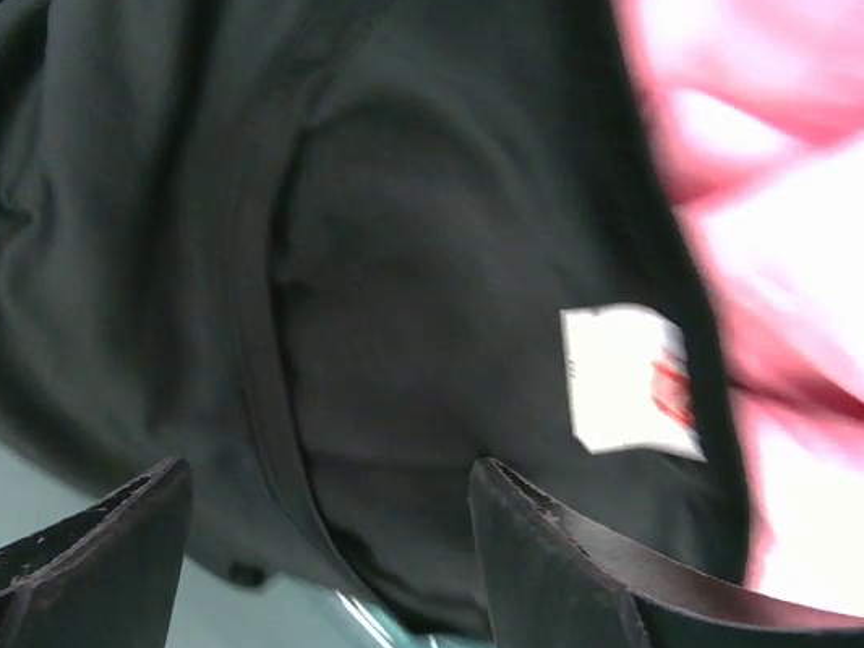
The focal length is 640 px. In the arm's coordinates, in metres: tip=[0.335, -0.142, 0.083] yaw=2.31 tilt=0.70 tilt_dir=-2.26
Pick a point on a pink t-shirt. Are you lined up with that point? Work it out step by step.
Pink t-shirt: pixel (751, 76)
Where the gripper would land if lowered straight down: (343, 438)
Offset right in the image ≈ 0.099 m
Offset up in the image ≈ 0.094 m
Image right, in the arm's axes = (cos(yaw), sin(yaw)) = (cos(2.31), sin(2.31)) = (-0.674, 0.739)
Image up, in the arm's axes = (-sin(yaw), cos(yaw)) = (-0.739, -0.674)
Move = offset right × image right + offset up × image up = 0.099 × (-0.674, 0.739) + 0.094 × (-0.739, -0.674) = (-0.136, 0.010) m
Goal = tip + move = (0.335, -0.142) + (-0.136, 0.010) = (0.199, -0.132) m
Distance to move = √((-0.136)² + 0.010²) = 0.136 m
Lined up (within 0.02 m)? 0.136 ≥ 0.02, so no
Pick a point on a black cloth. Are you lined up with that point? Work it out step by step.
Black cloth: pixel (394, 190)
Where the gripper would land if lowered straight down: (343, 438)
Offset right in the image ≈ 0.013 m
Offset up in the image ≈ 0.068 m
Image right, in the arm's axes = (cos(yaw), sin(yaw)) = (cos(2.31), sin(2.31)) = (-0.674, 0.739)
Image up, in the arm's axes = (-sin(yaw), cos(yaw)) = (-0.739, -0.674)
Move = offset right × image right + offset up × image up = 0.013 × (-0.674, 0.739) + 0.068 × (-0.739, -0.674) = (-0.059, -0.036) m
Goal = tip + move = (0.335, -0.142) + (-0.059, -0.036) = (0.276, -0.178) m
Distance to move = √((-0.059)² + (-0.036)²) = 0.069 m
Lined up (within 0.02 m)? 0.069 ≥ 0.02, so no
